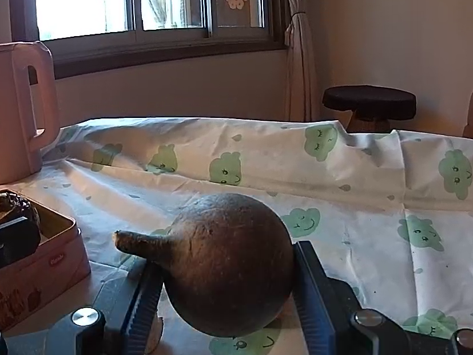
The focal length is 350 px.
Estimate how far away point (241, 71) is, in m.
2.075
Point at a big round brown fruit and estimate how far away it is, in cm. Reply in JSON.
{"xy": [224, 255], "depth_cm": 9.7}
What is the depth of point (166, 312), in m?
0.233
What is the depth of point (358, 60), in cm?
238.6
